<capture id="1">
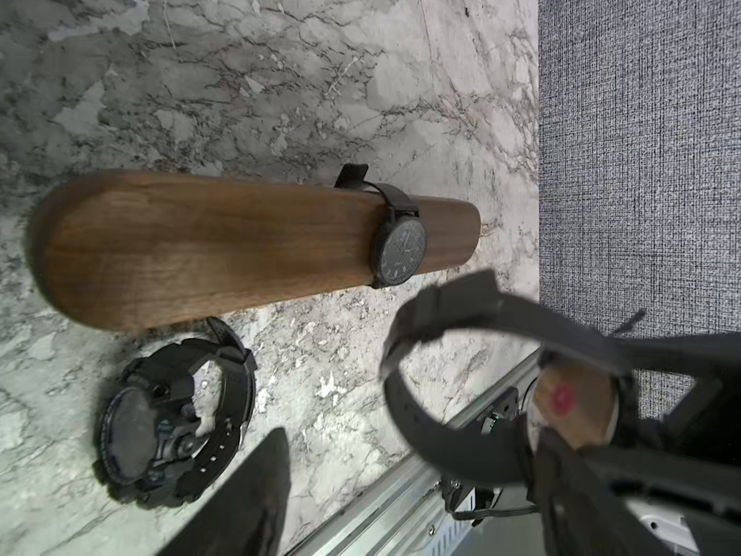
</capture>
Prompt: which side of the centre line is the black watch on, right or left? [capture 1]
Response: Left.

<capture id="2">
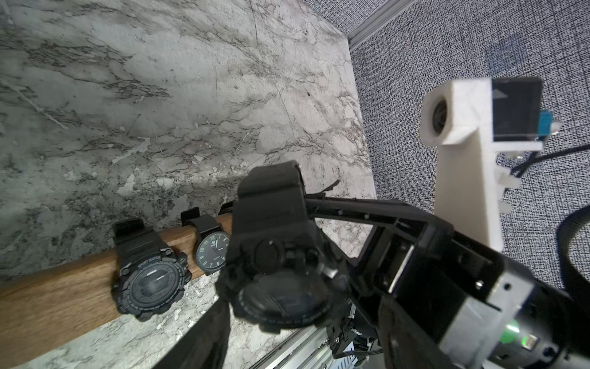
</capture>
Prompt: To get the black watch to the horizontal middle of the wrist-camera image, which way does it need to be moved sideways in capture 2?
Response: Right.

